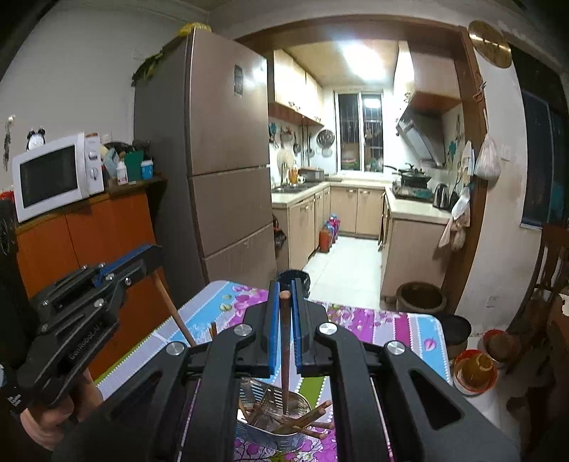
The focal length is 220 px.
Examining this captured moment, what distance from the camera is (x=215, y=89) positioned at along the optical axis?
2.511ft

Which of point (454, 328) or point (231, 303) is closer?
point (231, 303)

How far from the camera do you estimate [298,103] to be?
2076 millimetres

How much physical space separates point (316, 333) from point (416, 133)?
239.6 cm

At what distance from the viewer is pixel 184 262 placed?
996 mm

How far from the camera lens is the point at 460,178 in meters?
1.13

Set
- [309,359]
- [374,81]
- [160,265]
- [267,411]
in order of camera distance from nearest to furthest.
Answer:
1. [309,359]
2. [160,265]
3. [267,411]
4. [374,81]

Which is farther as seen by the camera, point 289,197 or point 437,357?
point 289,197

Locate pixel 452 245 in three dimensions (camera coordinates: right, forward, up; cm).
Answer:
(107.2, 110.1, -6.9)

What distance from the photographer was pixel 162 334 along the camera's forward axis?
49.8 cm

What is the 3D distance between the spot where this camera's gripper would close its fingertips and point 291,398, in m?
0.23

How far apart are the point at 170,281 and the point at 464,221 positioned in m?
1.81

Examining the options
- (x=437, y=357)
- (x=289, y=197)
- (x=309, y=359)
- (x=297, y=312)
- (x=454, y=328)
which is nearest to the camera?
(x=309, y=359)

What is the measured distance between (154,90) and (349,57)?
2.10 meters

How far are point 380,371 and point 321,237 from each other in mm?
2673

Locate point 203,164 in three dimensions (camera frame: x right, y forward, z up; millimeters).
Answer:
(-335, 817, 287)

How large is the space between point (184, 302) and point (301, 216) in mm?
1306

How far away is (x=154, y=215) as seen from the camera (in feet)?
3.36

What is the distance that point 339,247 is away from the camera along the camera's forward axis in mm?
2815

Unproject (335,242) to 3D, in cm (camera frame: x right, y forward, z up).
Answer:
(68.9, 298.4, -10.9)

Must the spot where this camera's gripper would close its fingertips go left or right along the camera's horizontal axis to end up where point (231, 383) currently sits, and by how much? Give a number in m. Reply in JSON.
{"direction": "left", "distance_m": 0.017}

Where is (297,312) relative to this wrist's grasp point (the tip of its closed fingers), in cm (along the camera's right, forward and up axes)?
(0.4, -3.5, 0.1)

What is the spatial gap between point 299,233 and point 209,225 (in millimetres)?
1251

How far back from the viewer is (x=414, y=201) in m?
1.74

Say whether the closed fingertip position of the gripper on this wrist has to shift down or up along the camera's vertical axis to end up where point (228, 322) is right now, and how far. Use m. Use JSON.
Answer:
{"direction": "down", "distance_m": 0.211}

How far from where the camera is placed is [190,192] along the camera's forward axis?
81.9 centimetres

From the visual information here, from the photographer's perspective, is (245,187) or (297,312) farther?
(245,187)
